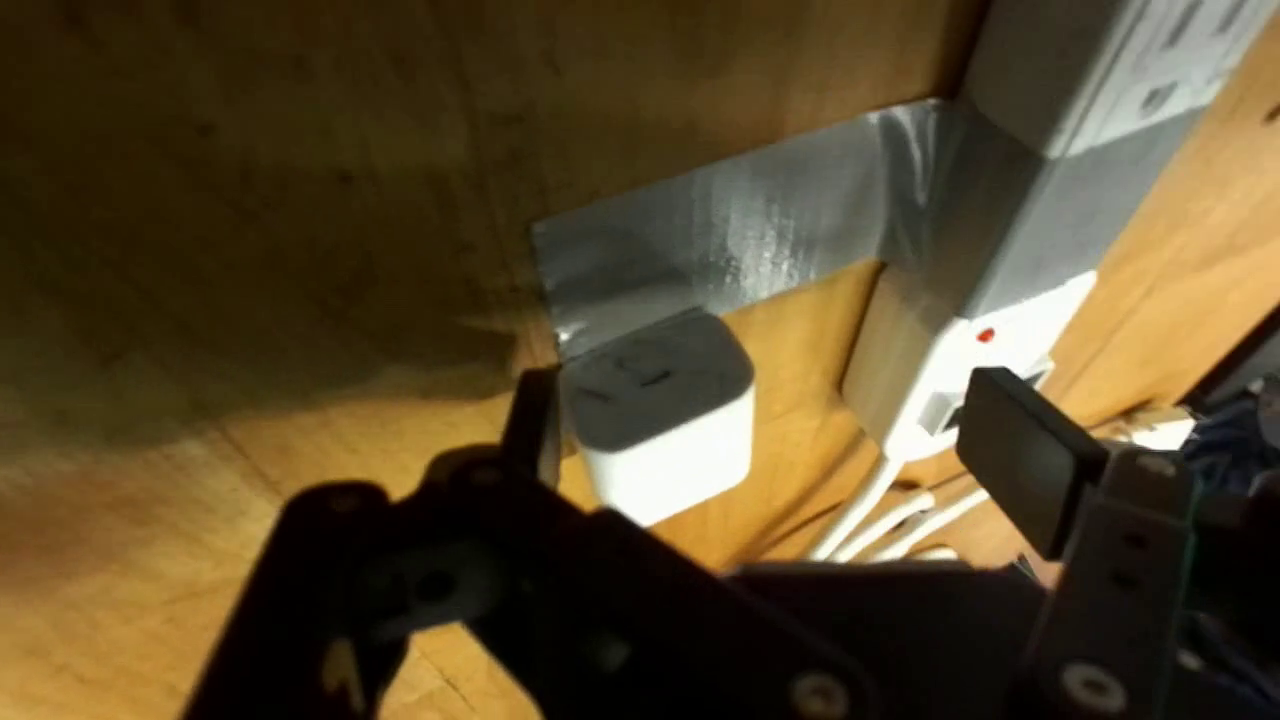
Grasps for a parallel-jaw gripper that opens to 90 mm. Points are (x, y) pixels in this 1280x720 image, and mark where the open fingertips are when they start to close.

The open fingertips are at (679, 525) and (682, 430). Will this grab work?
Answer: No

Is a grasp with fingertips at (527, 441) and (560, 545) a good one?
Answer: No

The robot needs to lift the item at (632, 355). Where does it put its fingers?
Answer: [[533, 458], [753, 334]]

